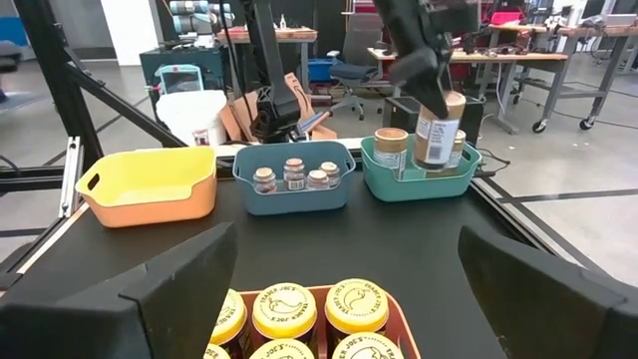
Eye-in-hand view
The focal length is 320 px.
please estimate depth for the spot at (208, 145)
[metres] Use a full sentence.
The spot at (208, 145) has a depth from the camera of 2.28 m.
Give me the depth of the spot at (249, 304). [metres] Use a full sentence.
Seen from the camera, the spot at (249, 304) lies at a depth of 0.30 m.
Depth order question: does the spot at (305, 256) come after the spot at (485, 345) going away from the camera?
yes
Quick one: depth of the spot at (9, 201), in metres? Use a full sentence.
The z-distance from the camera to the spot at (9, 201) is 2.17 m.
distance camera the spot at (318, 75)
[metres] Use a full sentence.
The spot at (318, 75) sits 3.82 m from the camera.
